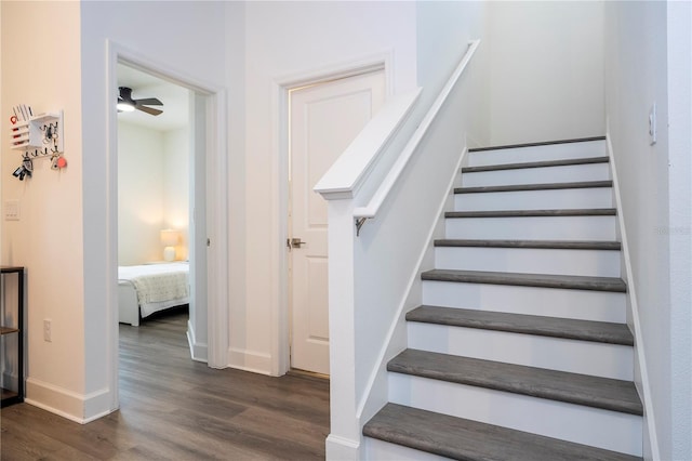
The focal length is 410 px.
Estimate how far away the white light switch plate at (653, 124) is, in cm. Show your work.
Edge pixels: (652, 104), (653, 145)
Actual size: about 11.7 cm
Size in pixels = sqrt((653 - 652)^2 + (145 - 104)^2) = 41 px
Depth = focal length * actual size / size in pixels = 410 * 11.7 / 41 = 117.0 cm
